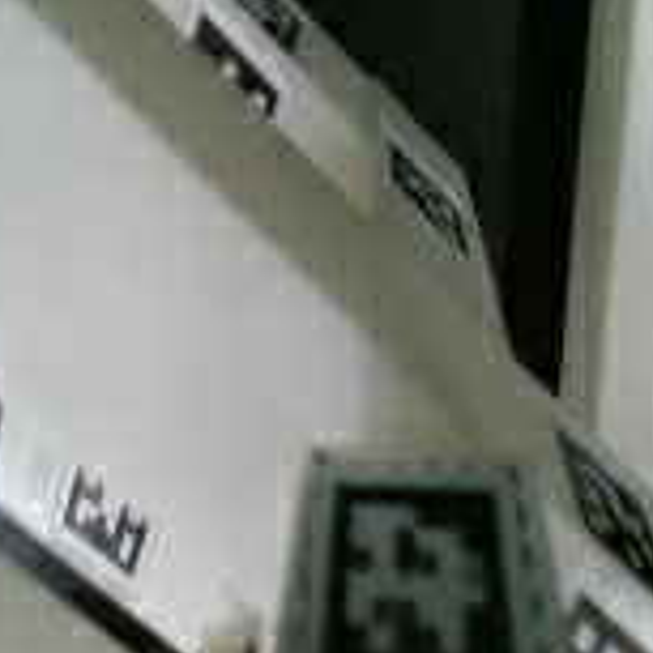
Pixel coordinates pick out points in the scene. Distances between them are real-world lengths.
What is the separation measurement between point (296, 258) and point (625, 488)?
5.8cm

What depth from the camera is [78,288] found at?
0.09 meters

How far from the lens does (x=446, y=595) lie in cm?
6.8

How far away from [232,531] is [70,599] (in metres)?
0.15

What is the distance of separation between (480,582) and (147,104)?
0.176 feet

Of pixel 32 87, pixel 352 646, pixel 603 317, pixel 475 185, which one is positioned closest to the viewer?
pixel 352 646

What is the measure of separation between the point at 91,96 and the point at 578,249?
0.14 m

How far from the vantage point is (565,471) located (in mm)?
100

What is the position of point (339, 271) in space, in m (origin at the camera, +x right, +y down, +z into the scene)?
(0.002, -0.004, 0.097)

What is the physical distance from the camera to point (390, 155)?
15.7 cm

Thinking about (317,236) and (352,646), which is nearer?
(352,646)

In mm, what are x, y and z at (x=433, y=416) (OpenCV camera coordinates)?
(15, 7, 93)

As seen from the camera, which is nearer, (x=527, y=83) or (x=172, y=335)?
(x=172, y=335)

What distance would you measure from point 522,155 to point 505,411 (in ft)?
0.30

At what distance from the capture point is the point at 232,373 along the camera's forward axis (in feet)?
0.30

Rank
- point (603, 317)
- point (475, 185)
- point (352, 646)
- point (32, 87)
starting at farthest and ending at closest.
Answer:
point (475, 185), point (603, 317), point (32, 87), point (352, 646)

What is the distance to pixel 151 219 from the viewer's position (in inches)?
3.51

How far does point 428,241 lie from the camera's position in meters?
0.14

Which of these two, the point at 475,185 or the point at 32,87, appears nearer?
the point at 32,87

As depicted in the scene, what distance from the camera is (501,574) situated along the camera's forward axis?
0.07 m

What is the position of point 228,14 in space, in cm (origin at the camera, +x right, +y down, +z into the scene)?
(-2.2, -3.9, 15.1)

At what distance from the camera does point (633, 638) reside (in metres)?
0.10
